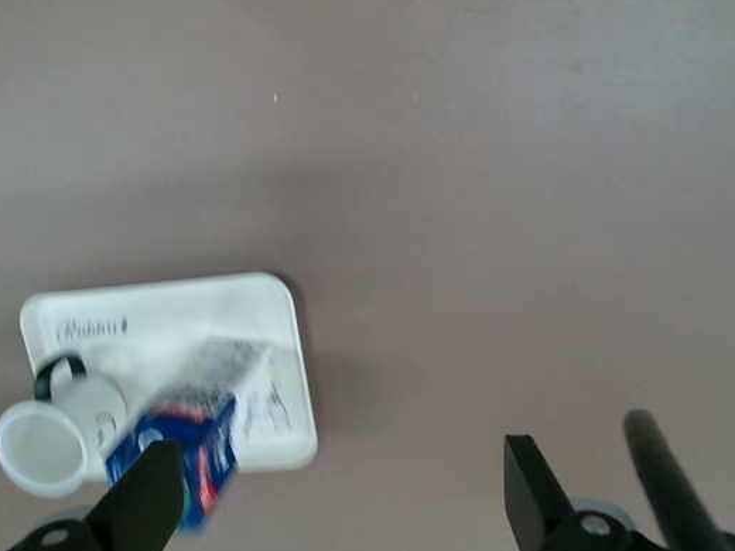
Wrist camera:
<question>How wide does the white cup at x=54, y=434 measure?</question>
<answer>Approximately 84 millimeters</answer>
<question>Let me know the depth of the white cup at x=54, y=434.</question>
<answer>Approximately 543 millimeters</answer>
